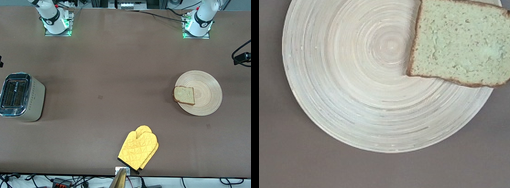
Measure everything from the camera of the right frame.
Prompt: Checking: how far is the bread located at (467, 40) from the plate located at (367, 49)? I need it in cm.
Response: About 13.5 centimeters.

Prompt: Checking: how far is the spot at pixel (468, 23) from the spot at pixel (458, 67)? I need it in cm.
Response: About 5.9 centimeters.

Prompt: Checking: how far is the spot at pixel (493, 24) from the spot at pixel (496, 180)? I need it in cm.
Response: About 27.7 centimeters.

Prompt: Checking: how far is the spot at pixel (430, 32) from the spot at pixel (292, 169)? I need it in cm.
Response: About 30.7 centimeters.

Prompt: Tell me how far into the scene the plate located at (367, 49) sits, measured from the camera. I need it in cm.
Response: About 50.8 centimeters.

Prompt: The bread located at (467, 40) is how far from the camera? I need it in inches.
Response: About 18.8 inches.

